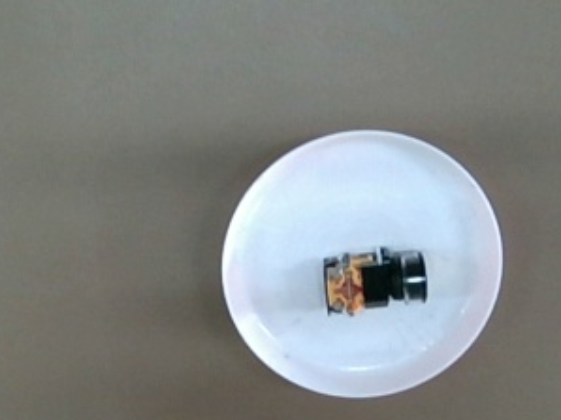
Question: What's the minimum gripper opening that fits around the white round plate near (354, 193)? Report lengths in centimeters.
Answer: The span of the white round plate near (354, 193) from edge to edge is 18.3 centimetres.

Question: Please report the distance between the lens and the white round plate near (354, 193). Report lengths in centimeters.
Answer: The camera sees the white round plate near (354, 193) at a depth of 47.8 centimetres.

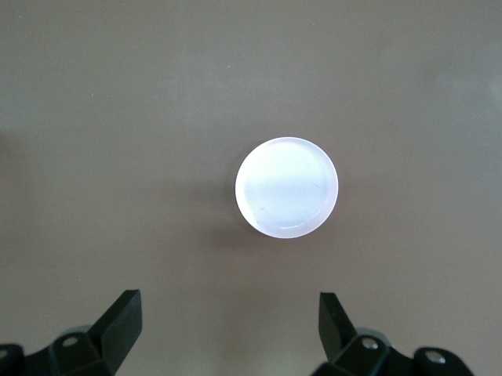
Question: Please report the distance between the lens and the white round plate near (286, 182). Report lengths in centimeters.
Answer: The camera sees the white round plate near (286, 182) at a depth of 55.3 centimetres.

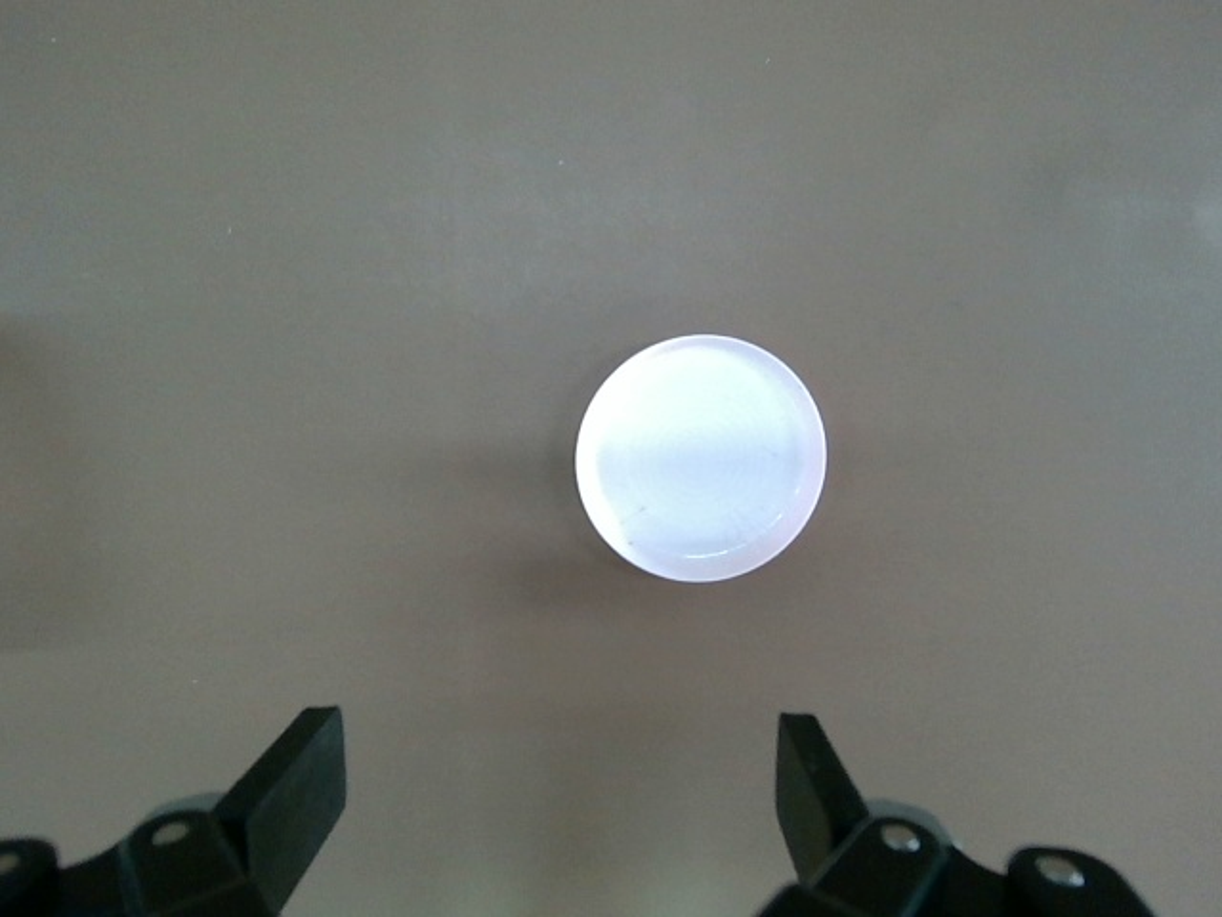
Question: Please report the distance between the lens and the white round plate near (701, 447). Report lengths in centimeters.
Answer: The camera sees the white round plate near (701, 447) at a depth of 55.4 centimetres.

